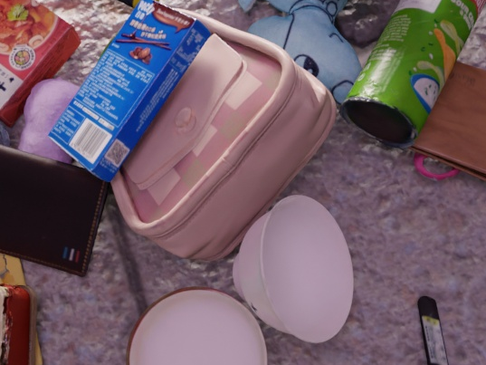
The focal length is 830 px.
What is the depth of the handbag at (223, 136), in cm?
74.3
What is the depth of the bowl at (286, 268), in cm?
69.2
